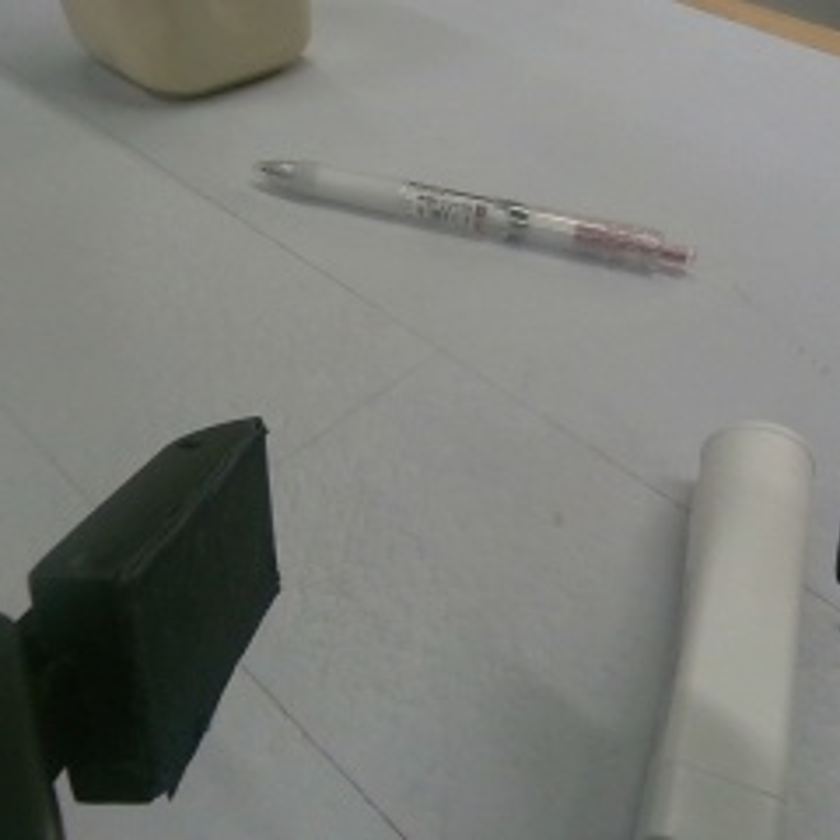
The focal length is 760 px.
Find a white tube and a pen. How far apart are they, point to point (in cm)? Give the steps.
White tube: pixel (715, 782), depth ≈ 11.7 cm
Pen: pixel (446, 208), depth ≈ 24.7 cm
Gap in the image plane ≈ 13.3 cm
Depth gap = 24.7 - 11.7 = 13.0 cm
Distance = sqrt(gap in the image plane^2 + depth gap^2) = sqrt(13.3^2 + 13.0^2) = 18.6 cm
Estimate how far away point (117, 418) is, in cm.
18.7
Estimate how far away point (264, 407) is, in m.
0.19
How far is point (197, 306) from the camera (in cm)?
21.7
